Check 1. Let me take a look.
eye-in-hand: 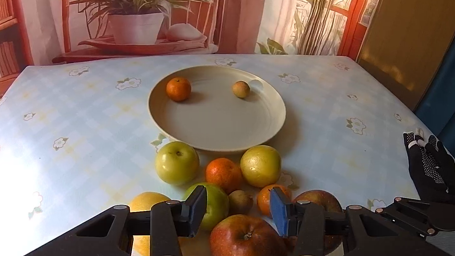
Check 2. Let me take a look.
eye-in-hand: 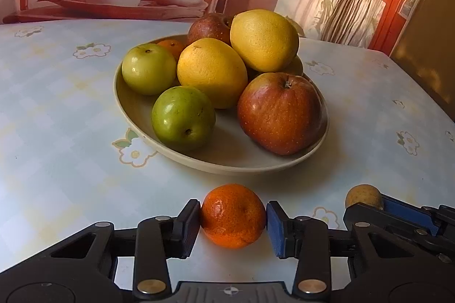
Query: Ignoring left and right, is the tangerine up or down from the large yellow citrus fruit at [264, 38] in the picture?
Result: down
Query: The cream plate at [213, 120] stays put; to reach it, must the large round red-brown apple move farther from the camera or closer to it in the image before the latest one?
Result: farther
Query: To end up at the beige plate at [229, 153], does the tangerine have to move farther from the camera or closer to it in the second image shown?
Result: farther
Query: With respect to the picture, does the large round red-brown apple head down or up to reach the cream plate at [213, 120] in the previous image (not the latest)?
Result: up
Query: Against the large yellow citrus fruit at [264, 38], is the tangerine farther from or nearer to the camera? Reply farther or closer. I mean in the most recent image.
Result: closer
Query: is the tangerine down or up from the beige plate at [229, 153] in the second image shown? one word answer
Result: down
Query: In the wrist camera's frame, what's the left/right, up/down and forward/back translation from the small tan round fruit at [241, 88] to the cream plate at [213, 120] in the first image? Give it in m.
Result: 0.038 left, 0.051 down and 0.030 back
